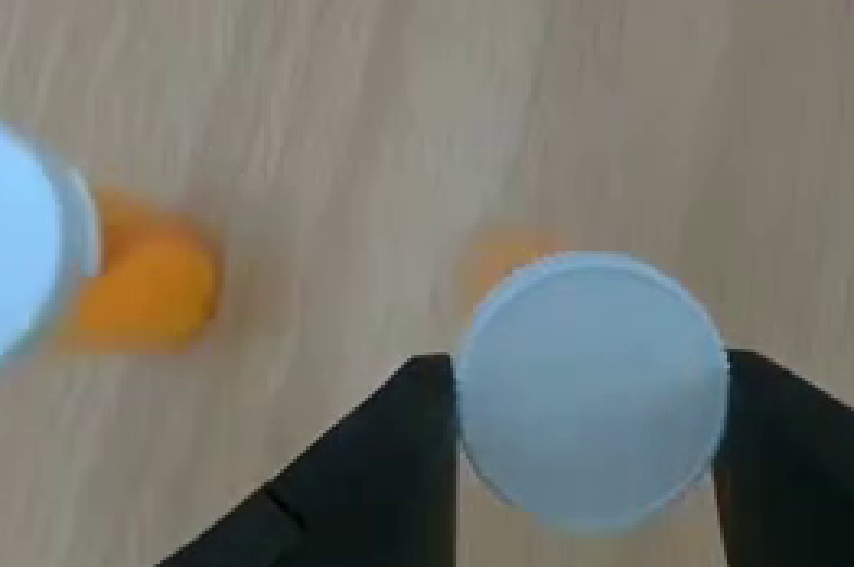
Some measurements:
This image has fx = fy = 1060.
Side to side, the width of the white cap @ x=591, y=353 is about 2.5 cm.
In camera coordinates, the white cap @ x=591, y=353 has a depth of 9.8 cm.
